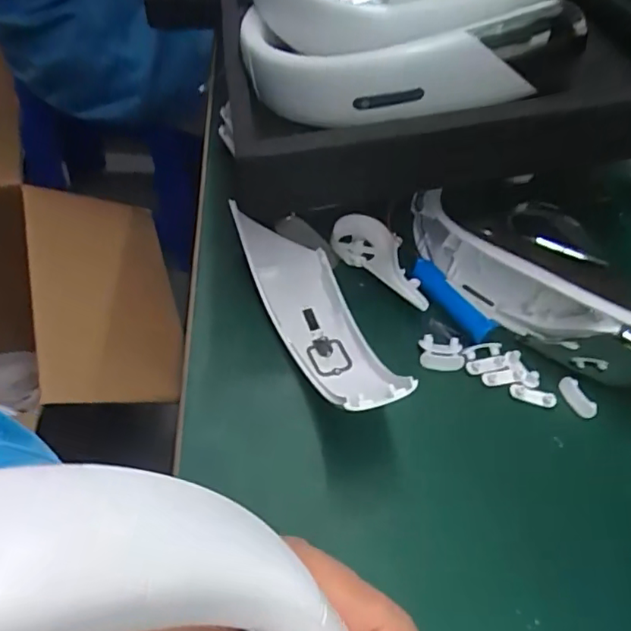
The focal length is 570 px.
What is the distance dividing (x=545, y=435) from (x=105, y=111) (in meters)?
1.27

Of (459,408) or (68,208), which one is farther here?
(68,208)

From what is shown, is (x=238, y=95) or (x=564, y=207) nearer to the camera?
(x=238, y=95)

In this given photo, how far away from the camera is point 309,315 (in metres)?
0.37

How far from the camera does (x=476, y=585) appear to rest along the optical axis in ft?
1.04

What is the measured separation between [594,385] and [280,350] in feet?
0.65

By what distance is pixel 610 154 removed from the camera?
335 mm

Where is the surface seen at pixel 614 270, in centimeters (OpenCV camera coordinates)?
(22.5, -3.4, 43.0)

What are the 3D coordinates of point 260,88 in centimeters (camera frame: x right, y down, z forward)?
(-3.5, -14.5, 36.5)

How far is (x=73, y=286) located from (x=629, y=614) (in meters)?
0.97

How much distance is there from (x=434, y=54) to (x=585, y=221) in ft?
0.76

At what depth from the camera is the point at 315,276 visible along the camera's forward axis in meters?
0.38

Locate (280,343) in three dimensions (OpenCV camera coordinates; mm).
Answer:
(-21, 17, 354)

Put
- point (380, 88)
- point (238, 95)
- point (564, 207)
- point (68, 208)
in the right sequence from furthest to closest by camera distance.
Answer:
point (68, 208), point (564, 207), point (238, 95), point (380, 88)

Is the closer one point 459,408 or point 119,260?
point 459,408

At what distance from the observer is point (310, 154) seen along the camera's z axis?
30.2 centimetres

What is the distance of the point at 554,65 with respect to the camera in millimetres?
354

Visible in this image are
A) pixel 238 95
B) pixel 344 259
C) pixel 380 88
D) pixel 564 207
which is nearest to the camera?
pixel 380 88

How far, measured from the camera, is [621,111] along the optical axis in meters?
0.31

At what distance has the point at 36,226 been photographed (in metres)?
1.00

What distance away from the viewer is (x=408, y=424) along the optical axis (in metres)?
0.35

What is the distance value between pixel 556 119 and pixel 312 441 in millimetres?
225

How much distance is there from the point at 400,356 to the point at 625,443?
14.2cm
